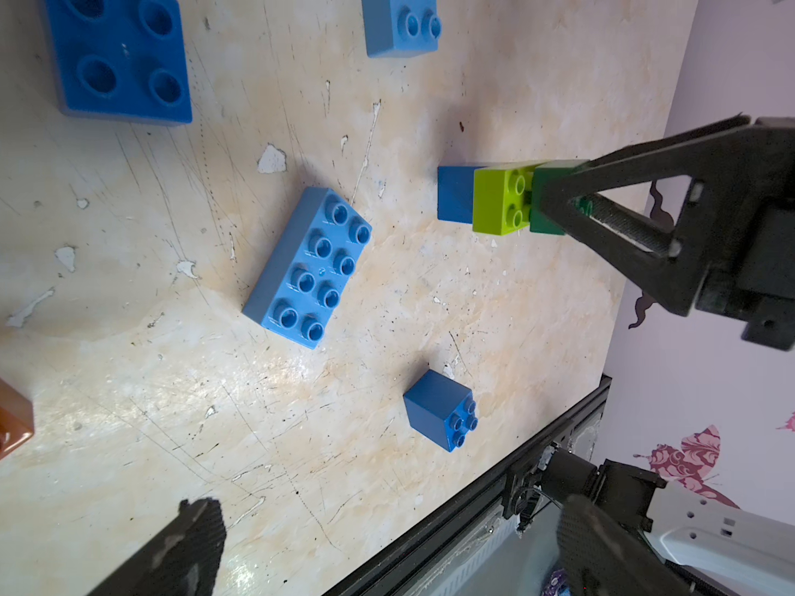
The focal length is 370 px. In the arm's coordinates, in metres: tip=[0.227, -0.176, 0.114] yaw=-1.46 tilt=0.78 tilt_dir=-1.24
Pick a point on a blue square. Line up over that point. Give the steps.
Blue square: pixel (115, 42)
Spot straight below the gripper: (227, 378)
Offset right in the picture ≈ -0.025 m
Offset up in the picture ≈ 0.113 m
Picture right, in the arm's axes = (cos(yaw), sin(yaw)) = (cos(-1.46), sin(-1.46)) = (0.111, -0.994)
Picture up, in the arm's axes = (-sin(yaw), cos(yaw)) = (0.994, 0.111)
Move = offset right · picture right + offset up · picture up = -0.025 · (0.111, -0.994) + 0.113 · (0.994, 0.111) = (0.110, 0.037) m
Target = tip + move = (0.227, -0.176) + (0.110, 0.037) = (0.337, -0.139) m
Distance to move = √(0.110² + 0.037²) = 0.116 m
Lined up before moving (within 0.02 m)? 0.116 ≥ 0.02, so no
